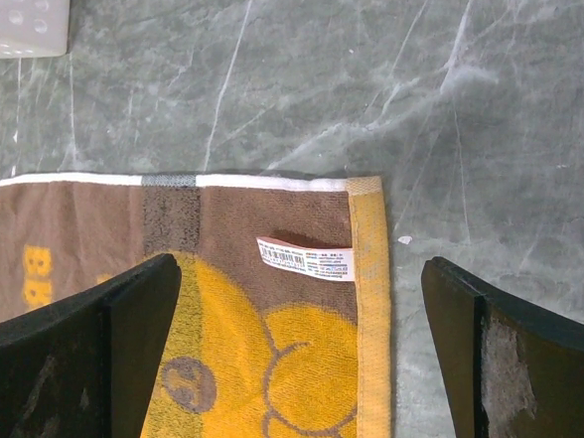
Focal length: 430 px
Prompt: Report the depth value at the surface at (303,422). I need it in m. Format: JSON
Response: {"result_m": 0.225}

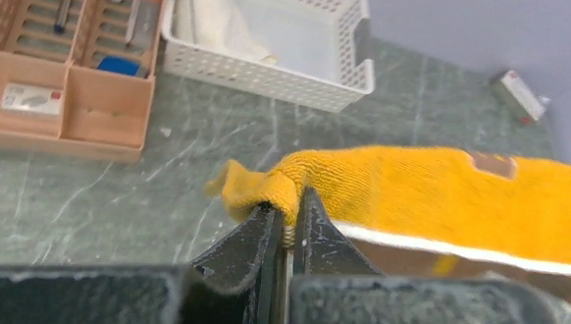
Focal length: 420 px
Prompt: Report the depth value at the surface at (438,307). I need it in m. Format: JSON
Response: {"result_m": 0.032}

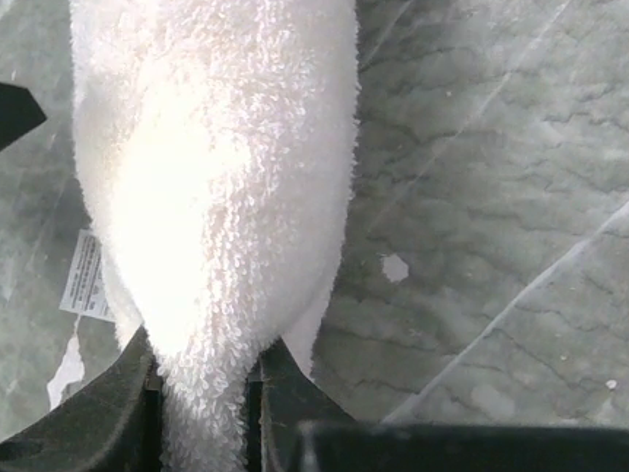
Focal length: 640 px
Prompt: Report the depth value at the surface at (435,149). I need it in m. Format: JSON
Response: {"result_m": 0.163}

